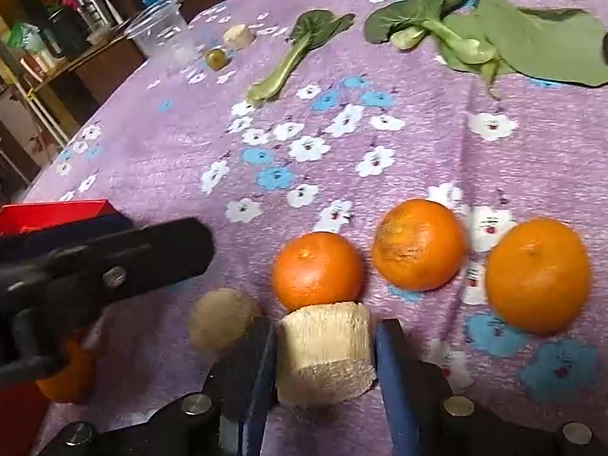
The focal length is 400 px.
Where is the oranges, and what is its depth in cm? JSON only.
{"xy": [419, 244], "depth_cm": 12.6}
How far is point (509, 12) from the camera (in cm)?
22.5
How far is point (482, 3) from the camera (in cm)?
22.3
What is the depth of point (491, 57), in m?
0.20
